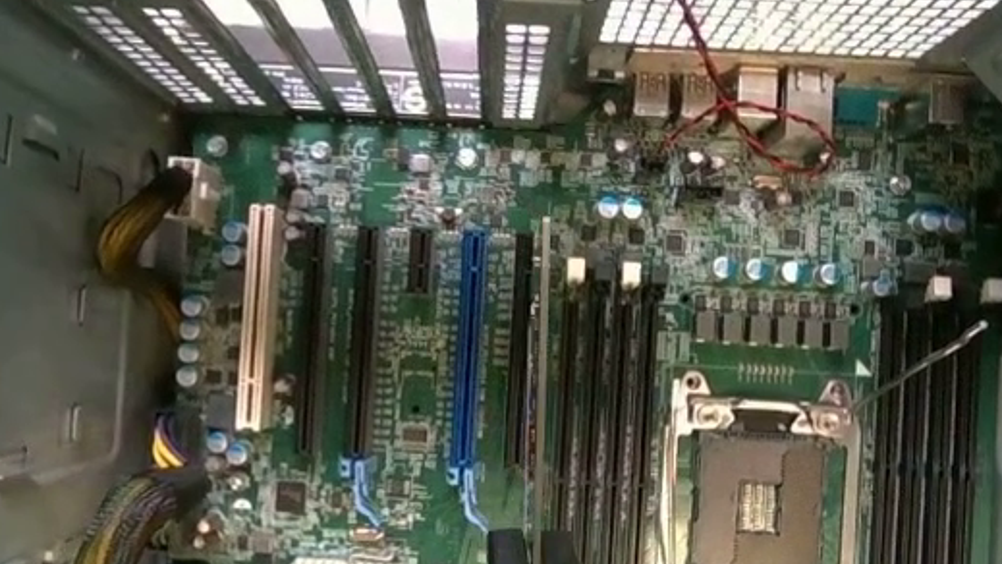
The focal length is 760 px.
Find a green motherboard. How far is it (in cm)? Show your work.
Pixel: (750, 286)
Edge pixels: (186, 380), (879, 364)
Span in the image = √((879 − 186)² + (380 − 364)²) = 693 px
Real span ≈ 27.0 cm
Distance from the camera = focal length × real span / span in the image = 760 × 27.0 / 693 = 29.6 cm
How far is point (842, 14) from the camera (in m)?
0.232
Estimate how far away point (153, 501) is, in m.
0.225
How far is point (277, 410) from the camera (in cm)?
30.0
